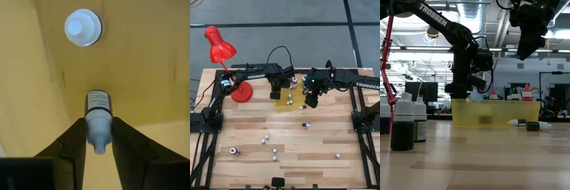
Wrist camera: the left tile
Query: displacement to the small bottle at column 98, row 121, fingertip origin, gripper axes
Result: left 0.2 centimetres, up 0.9 centimetres, back 0.9 centimetres
